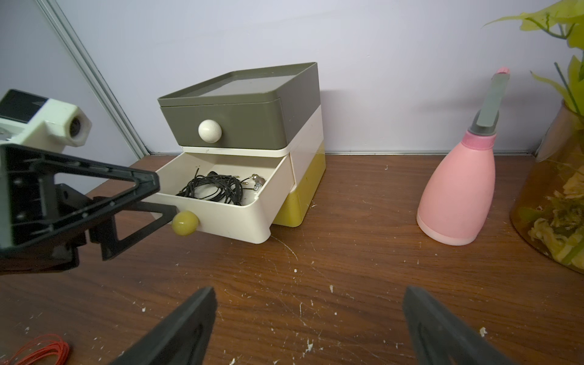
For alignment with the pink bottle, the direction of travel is right.
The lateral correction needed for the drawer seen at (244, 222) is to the left.
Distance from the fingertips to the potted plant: 36 cm.
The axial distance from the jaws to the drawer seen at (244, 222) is 14 cm.
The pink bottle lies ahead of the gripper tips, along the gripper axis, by 17 cm.
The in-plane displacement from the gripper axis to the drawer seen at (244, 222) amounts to 7 cm to the left and 6 cm down.
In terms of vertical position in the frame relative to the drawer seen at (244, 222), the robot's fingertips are further down.
